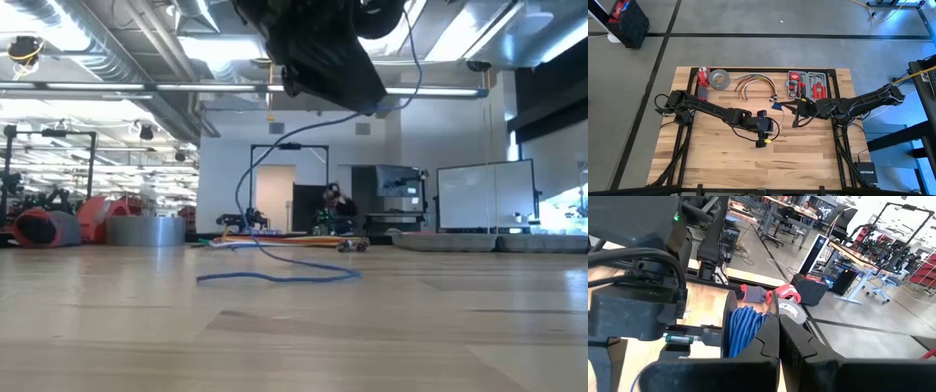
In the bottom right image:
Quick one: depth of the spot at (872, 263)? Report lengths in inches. About 120 inches
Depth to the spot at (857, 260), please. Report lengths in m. About 2.78 metres
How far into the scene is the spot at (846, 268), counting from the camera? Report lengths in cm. About 318 centimetres
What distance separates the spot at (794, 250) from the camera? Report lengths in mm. About 4767 millimetres
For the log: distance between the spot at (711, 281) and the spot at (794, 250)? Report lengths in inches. About 173 inches
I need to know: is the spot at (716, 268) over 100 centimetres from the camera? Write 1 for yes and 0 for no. 0
